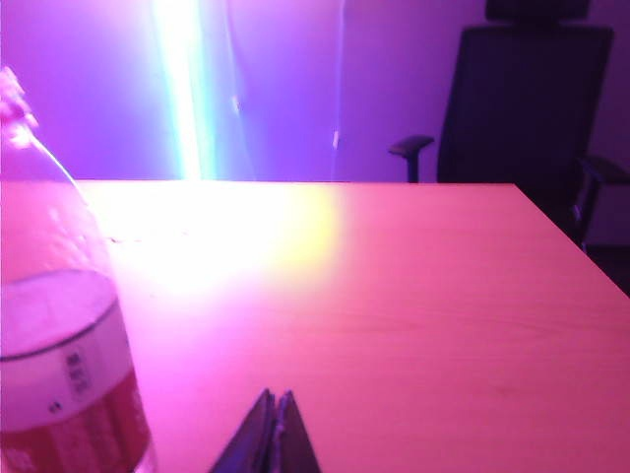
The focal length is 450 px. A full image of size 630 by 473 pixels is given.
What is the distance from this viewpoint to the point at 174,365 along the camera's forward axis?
34.9 cm

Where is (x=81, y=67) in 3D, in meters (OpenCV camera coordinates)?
(-0.947, -0.663, 1.779)

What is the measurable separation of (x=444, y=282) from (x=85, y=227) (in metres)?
0.354

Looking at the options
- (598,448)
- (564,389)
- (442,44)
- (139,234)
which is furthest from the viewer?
(442,44)

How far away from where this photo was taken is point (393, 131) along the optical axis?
5.993ft

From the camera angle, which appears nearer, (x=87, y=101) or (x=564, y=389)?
(x=564, y=389)

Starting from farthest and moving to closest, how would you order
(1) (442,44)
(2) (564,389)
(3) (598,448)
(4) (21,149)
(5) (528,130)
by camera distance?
(1) (442,44) > (5) (528,130) > (2) (564,389) > (3) (598,448) > (4) (21,149)

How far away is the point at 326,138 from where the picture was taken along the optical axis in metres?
1.856

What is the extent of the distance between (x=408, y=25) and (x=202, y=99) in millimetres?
851

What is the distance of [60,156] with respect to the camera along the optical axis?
1943mm

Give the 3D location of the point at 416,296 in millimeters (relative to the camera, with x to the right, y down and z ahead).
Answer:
(93, 59, 433)

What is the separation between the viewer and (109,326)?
0.195 meters

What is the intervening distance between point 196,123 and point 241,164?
0.244m

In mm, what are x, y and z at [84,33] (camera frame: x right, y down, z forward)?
(-910, -777, 1728)

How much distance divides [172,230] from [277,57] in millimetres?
1356

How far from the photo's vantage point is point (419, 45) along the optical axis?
1.701 metres

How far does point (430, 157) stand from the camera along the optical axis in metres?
1.874

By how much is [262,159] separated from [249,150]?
64mm

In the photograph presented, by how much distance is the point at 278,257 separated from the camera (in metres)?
0.506

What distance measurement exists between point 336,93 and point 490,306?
1507mm

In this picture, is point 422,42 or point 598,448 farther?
point 422,42

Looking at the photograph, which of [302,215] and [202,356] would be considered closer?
[202,356]

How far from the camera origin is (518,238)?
0.544 metres
